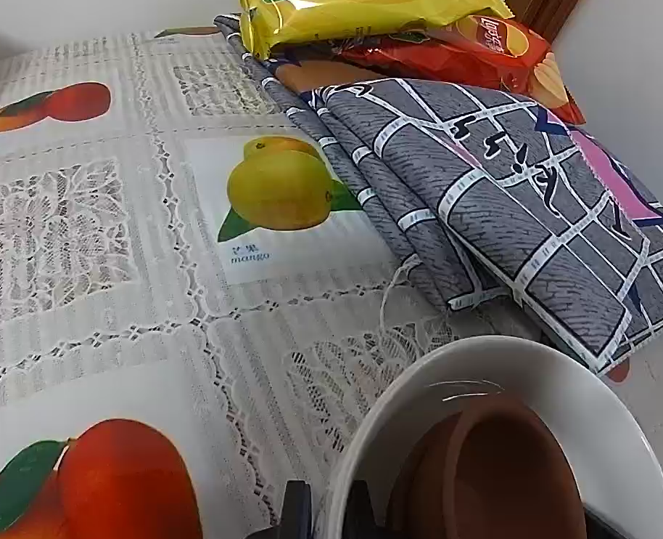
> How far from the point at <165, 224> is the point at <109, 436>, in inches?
About 3.7 inches.
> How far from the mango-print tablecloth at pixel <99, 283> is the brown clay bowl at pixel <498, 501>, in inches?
About 6.4 inches.
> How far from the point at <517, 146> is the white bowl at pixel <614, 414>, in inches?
About 6.8 inches.
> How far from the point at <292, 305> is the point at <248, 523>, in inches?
About 3.4 inches.
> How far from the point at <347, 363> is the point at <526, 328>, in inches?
About 3.9 inches.
